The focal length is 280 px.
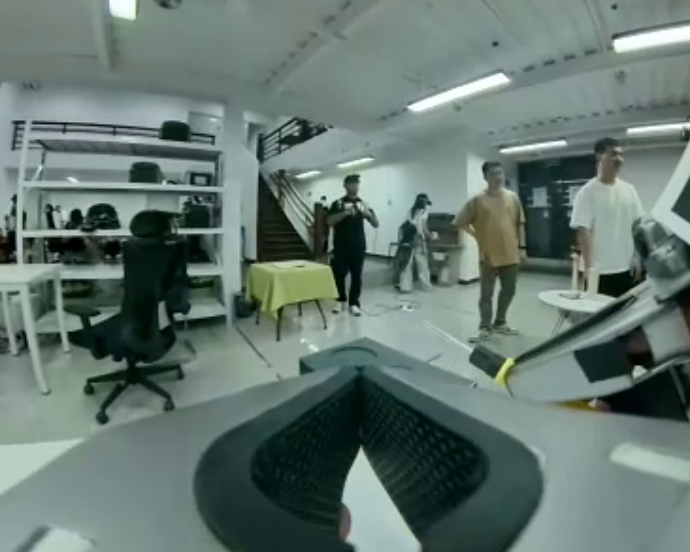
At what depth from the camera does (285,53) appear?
239.8cm

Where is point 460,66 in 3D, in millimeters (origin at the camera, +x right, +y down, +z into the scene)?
(1296, -2319, 2490)

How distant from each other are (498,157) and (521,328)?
12.456 ft

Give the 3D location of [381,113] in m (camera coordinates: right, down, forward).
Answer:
(0.569, -2.564, 4.001)

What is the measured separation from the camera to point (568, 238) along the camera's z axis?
463.7cm

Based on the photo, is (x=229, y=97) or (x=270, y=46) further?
(x=229, y=97)

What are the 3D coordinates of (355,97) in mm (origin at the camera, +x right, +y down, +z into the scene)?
(122, -2470, 3434)

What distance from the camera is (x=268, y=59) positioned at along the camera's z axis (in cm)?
249.8

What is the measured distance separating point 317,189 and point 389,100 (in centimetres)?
309.3

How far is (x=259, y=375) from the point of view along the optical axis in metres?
2.020

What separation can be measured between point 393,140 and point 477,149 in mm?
1614

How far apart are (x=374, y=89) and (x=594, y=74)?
2787 mm

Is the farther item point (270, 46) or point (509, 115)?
point (509, 115)

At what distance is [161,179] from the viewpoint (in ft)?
8.072

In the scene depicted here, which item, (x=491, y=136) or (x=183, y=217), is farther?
(x=491, y=136)

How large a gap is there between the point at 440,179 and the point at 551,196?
243.6 cm

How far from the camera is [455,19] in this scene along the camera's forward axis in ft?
5.692

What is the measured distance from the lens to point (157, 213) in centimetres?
137.6

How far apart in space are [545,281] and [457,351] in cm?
341.7

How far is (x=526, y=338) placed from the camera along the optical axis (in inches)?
96.46

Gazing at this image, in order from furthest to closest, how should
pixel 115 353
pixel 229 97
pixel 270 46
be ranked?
pixel 229 97, pixel 270 46, pixel 115 353

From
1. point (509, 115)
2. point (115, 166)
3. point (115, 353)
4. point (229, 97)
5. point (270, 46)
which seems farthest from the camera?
point (115, 166)

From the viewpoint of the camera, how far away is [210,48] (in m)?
2.198
